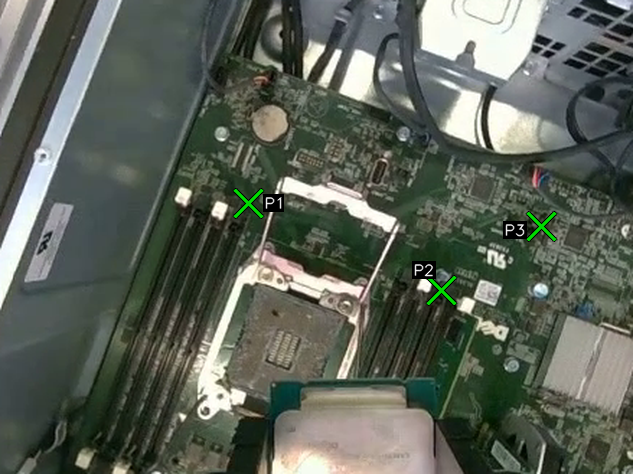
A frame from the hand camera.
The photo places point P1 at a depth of 317 mm.
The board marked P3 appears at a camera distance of 315 mm.
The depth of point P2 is 297 mm.
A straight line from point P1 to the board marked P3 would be 162 mm long.
